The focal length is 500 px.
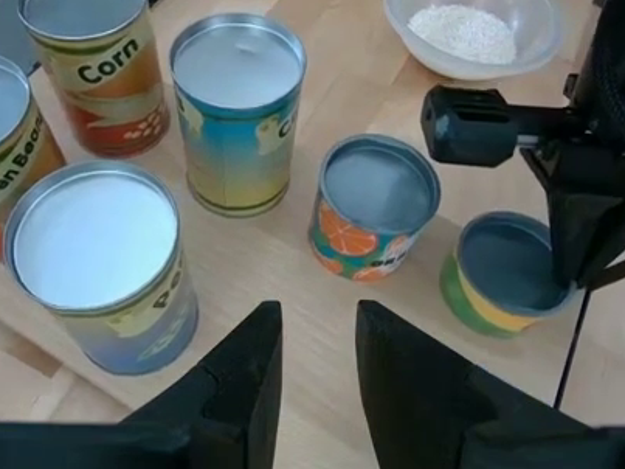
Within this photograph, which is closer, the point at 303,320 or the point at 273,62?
the point at 273,62

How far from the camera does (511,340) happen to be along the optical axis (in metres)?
0.308

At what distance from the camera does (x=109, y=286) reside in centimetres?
18.3

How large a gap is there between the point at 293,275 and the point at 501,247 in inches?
4.81

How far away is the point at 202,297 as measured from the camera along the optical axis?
29.5cm

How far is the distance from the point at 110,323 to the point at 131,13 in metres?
0.169

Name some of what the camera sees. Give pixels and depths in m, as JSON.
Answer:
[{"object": "yellow-sided can", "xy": [497, 272], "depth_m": 0.293}, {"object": "orange-labelled can", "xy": [372, 211], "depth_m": 0.273}]

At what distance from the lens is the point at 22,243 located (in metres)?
0.186

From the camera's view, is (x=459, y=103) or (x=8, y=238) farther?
(x=459, y=103)

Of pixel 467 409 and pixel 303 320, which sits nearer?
pixel 467 409

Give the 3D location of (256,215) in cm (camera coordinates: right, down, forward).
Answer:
(-3.7, -1.3, 32.4)

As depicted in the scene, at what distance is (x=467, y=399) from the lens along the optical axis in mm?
66

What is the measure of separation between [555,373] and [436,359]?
0.262 metres

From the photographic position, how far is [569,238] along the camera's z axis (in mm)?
260

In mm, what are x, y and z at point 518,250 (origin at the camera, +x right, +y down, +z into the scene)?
(118, 9, 299)

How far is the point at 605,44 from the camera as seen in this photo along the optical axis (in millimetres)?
211

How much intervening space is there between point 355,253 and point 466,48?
0.959ft

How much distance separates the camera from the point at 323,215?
280mm
